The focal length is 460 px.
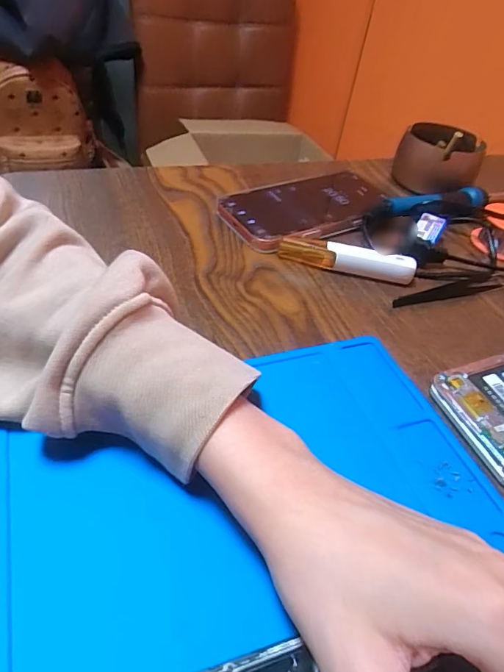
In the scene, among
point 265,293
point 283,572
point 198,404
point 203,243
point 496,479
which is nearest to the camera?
point 283,572

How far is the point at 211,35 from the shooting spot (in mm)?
1097

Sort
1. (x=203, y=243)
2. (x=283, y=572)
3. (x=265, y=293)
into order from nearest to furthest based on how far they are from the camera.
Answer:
(x=283, y=572)
(x=265, y=293)
(x=203, y=243)

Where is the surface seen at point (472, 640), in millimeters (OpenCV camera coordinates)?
(64, 89, 134)

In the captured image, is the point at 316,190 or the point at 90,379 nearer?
the point at 90,379

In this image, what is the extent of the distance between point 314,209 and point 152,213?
0.145 m

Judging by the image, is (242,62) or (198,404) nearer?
(198,404)

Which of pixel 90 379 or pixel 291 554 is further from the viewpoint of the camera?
pixel 90 379

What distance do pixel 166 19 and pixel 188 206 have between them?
868 mm

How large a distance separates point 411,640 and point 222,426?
3.78 inches

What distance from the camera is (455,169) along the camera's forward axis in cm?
47.7

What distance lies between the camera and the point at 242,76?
1.165 meters

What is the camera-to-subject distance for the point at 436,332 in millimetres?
324

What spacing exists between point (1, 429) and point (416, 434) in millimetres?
216

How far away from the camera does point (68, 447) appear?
22.2 centimetres

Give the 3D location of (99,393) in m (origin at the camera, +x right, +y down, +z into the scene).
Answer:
(-0.065, 0.025, 0.196)

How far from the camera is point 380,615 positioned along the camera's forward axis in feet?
0.478

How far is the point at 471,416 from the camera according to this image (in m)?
0.259

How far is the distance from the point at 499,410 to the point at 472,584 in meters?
0.145

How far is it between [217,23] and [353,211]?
94.3 centimetres

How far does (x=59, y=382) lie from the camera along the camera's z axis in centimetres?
19.4

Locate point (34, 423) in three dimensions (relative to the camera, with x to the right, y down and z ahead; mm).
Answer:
(-93, 37, 196)

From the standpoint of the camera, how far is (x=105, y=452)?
22.3 cm
